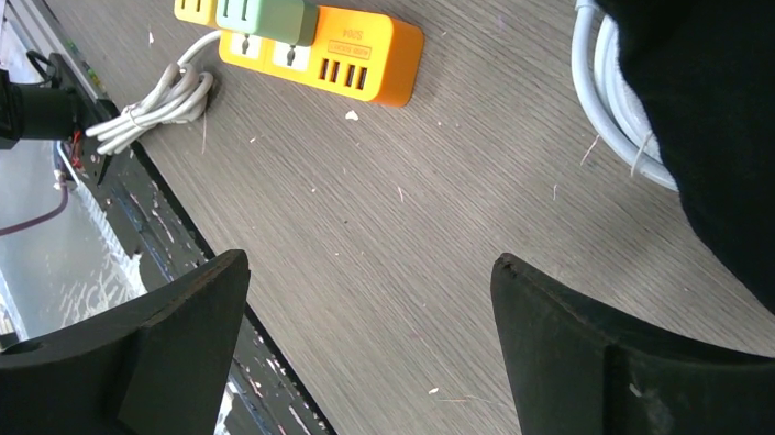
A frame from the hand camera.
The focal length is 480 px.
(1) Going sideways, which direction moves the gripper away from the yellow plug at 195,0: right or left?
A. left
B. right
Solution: B
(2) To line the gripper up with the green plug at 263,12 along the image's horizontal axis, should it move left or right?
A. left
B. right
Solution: A
